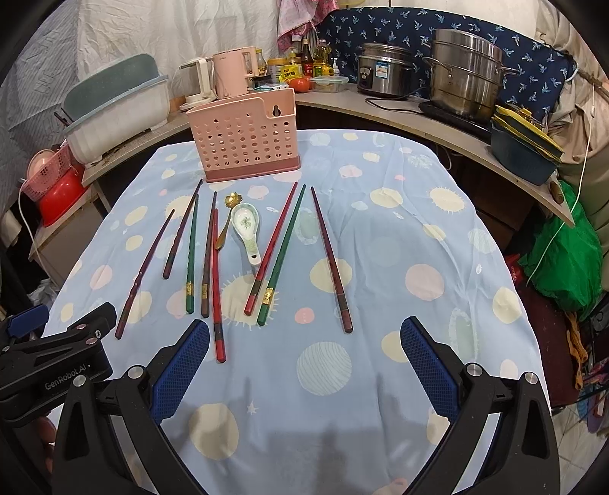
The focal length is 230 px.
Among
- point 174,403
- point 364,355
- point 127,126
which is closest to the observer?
point 174,403

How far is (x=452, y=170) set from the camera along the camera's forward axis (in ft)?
1.952

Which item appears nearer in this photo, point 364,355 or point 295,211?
point 364,355

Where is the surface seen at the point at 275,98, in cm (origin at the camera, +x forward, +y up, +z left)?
(35.7, 28.7, 5.7)

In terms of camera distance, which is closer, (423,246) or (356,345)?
(356,345)

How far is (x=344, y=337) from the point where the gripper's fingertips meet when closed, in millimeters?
93

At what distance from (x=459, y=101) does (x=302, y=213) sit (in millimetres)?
713

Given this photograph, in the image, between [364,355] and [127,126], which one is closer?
[364,355]

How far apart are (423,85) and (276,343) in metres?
1.339

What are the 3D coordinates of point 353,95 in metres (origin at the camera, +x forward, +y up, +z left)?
(0.850, 0.710, -0.206)

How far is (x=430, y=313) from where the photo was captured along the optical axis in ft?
0.695

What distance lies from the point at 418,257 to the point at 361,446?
8.35 inches

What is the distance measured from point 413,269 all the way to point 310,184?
0.217m

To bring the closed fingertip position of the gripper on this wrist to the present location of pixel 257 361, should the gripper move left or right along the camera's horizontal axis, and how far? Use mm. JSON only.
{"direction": "left", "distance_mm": 44}

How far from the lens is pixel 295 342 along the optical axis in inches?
8.14

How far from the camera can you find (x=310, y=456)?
0.442 ft

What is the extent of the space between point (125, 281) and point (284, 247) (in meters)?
0.234

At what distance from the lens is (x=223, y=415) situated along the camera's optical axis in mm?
158

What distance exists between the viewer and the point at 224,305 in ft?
0.774

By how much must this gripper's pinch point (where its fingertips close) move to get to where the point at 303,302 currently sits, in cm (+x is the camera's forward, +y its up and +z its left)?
(10.7, -1.0, 0.3)

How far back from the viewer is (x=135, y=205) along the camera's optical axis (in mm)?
383

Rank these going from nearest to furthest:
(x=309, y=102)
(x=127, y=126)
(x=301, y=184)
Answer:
(x=301, y=184)
(x=127, y=126)
(x=309, y=102)

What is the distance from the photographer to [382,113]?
25.07 inches

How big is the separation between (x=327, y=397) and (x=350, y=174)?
1.141 ft

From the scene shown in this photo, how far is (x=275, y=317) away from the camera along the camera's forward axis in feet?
0.743

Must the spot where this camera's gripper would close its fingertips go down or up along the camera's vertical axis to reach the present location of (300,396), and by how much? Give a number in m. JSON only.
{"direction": "down", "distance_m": 0.080}

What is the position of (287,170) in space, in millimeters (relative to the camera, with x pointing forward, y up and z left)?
(413, 157, 33)
